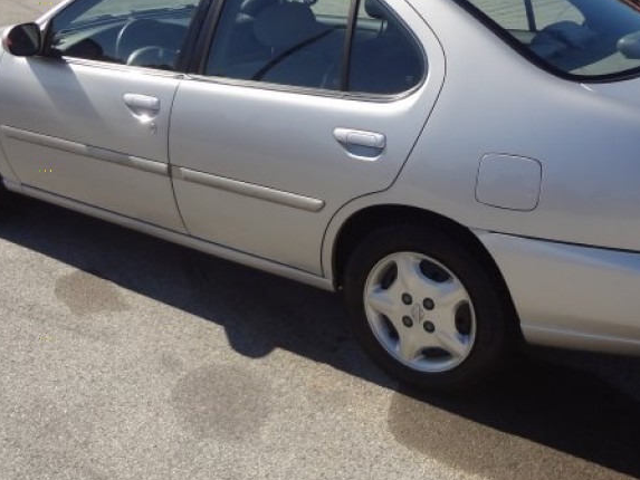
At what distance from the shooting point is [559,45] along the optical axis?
312cm

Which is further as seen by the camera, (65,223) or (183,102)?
(65,223)

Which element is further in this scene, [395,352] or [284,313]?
[284,313]

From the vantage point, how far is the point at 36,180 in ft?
14.6

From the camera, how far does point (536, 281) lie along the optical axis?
9.12 ft

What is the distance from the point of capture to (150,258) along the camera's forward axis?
4.58m

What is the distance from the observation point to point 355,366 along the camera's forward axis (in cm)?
352

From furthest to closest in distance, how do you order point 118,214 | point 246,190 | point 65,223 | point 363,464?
point 65,223 > point 118,214 > point 246,190 > point 363,464

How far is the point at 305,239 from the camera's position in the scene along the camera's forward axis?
337cm

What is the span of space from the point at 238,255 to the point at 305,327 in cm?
43

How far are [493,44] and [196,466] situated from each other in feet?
5.58

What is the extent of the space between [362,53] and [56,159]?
176 centimetres

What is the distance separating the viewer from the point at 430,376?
3.21 metres

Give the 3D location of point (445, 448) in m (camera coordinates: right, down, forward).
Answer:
(0.42, 0.70, 2.99)

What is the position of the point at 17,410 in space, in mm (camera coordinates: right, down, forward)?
(-1080, 608, 3313)

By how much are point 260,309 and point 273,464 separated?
44.9 inches

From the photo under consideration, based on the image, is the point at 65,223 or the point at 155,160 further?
the point at 65,223

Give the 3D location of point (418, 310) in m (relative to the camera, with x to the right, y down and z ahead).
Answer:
(0.35, 0.25, 3.16)

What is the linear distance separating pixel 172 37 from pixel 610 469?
8.13 feet

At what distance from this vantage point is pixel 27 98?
4295mm

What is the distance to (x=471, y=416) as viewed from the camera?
3153 millimetres

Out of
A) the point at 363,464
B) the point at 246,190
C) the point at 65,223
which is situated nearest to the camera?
the point at 363,464

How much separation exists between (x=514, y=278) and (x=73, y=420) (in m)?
1.63
